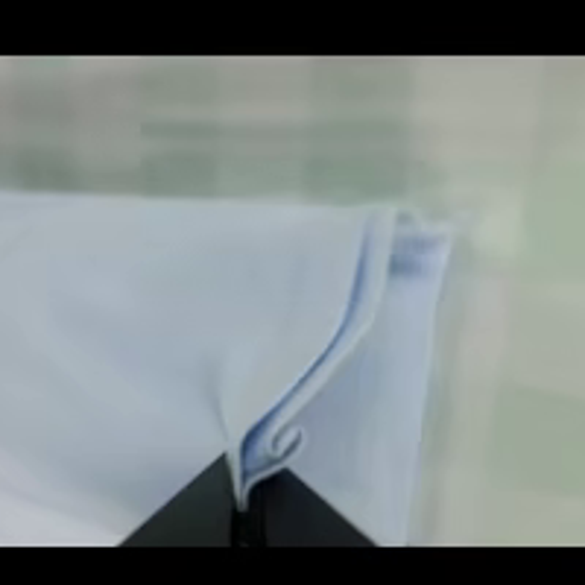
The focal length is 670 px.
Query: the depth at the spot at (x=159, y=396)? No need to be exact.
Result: About 29 centimeters
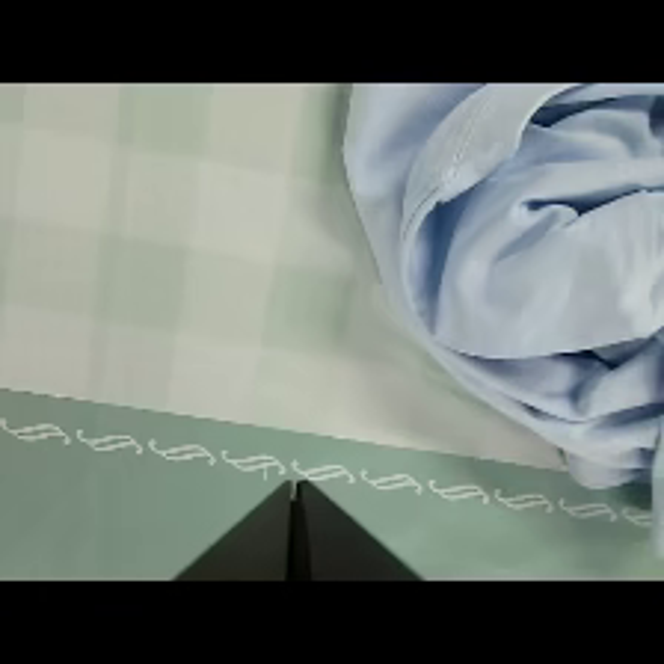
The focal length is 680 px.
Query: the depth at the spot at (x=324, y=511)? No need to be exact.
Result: About 17 centimeters
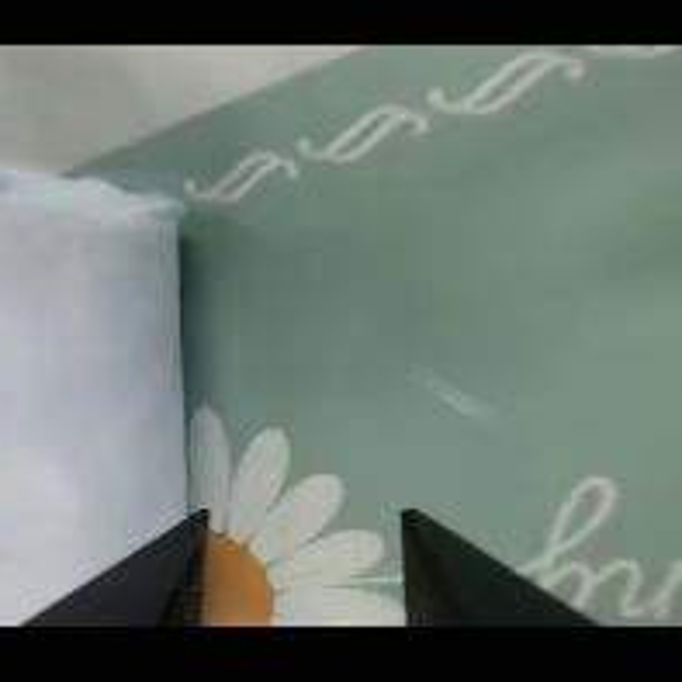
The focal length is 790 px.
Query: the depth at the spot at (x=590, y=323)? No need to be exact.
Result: About 19 centimeters
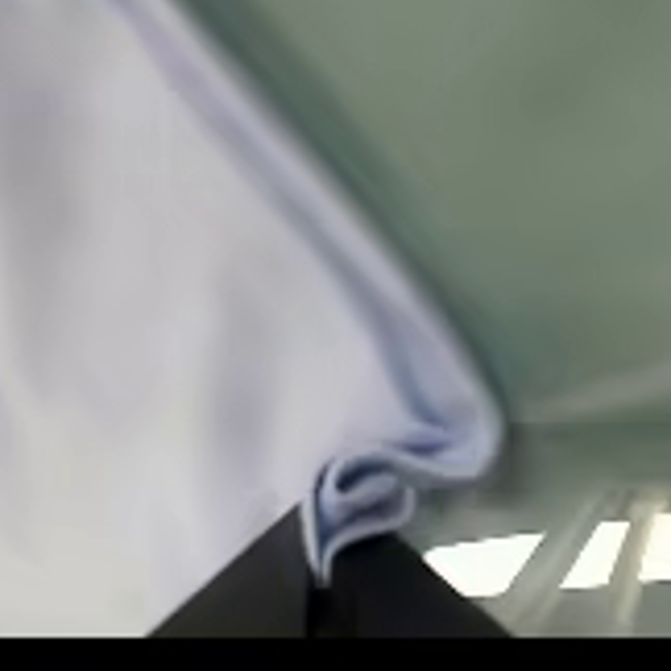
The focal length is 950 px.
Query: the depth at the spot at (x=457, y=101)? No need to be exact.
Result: About 13 centimeters
